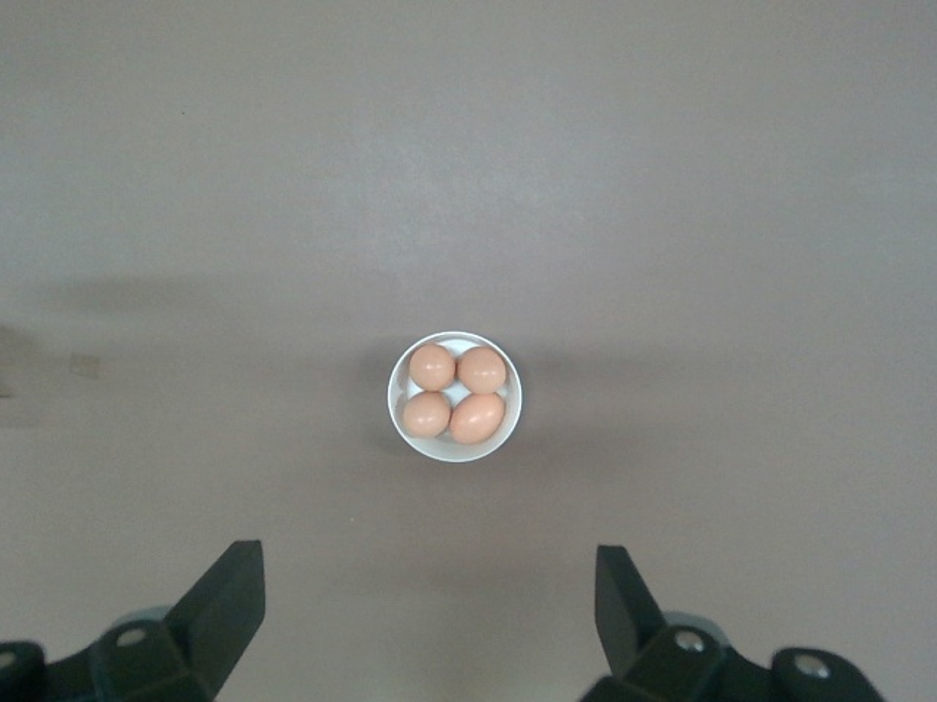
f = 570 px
[request] How far must the fingertips go to be at the orange-brown egg at (428, 410), in cm? Roughly is fine. Number only.
[reply] 33
[request] How far must the fingertips go to be at the bowl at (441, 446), in cm? Roughly is fine. Number only.
[reply] 35
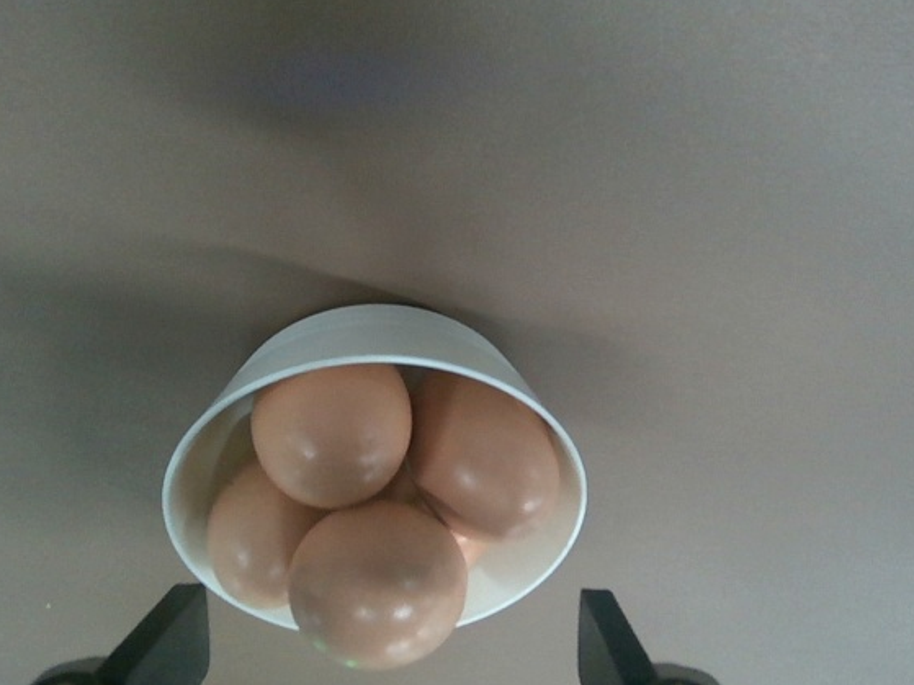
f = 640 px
[request] How far must the fingertips go to be at the orange-brown egg at (486, 466), in cm? Roughly is fine. Number only.
[reply] 4
[request] How far must the fingertips go to be at the bowl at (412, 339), in cm? Roughly is fine. Number only.
[reply] 7
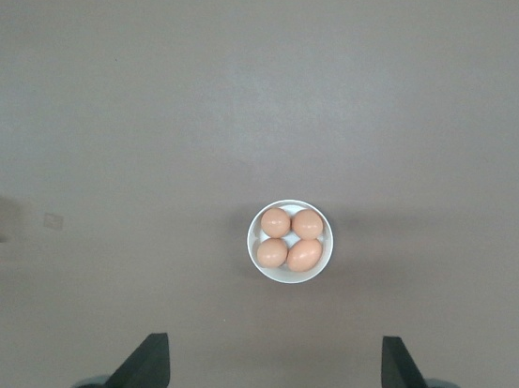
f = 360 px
[request] How far must the fingertips go to be at the orange-brown egg at (272, 253), in cm? Roughly is fine. Number only.
[reply] 34
[request] How far must the fingertips go to be at the top egg at (274, 220), in cm? Roughly is fine. Number only.
[reply] 33
